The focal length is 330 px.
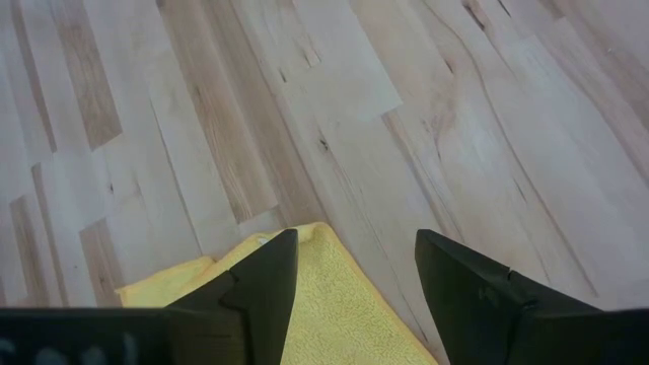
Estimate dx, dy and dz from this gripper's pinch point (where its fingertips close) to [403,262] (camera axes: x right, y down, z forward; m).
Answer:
(0.049, 0.041, 0.145)

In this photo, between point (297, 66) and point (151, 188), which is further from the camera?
point (151, 188)

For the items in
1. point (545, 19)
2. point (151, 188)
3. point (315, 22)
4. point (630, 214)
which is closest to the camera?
point (630, 214)

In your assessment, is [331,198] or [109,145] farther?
[109,145]

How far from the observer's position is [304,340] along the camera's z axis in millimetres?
264

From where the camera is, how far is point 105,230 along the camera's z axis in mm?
337

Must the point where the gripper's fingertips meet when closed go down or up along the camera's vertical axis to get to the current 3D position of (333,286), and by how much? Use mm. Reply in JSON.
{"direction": "down", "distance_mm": 63}

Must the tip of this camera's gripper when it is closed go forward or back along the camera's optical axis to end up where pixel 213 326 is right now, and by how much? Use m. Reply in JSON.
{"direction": "back", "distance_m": 0.064}

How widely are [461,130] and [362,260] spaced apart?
0.418ft

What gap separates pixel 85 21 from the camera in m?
0.380

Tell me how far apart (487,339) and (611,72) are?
25.9 centimetres

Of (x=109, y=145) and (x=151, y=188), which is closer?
(x=151, y=188)

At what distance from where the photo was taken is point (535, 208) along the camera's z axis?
0.234 metres

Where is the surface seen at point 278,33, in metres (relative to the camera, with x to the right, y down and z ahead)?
(-0.044, -0.141, 0.308)

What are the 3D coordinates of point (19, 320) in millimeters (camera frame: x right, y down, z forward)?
(-33, 15, 35)

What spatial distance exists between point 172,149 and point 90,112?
0.124 metres

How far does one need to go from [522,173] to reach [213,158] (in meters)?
0.261

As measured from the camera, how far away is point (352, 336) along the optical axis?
0.837 ft

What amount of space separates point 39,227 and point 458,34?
46.9 centimetres

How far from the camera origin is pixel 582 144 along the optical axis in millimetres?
230

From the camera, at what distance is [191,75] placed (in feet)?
1.083

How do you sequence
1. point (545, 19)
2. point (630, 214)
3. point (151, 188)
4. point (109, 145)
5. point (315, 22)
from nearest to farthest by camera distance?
point (630, 214) → point (545, 19) → point (315, 22) → point (151, 188) → point (109, 145)

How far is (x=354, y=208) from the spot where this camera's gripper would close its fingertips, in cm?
16.1

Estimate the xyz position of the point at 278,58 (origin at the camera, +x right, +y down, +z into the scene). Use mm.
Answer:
(-44, -117, 305)

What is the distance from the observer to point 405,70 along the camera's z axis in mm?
271

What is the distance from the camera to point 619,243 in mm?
218
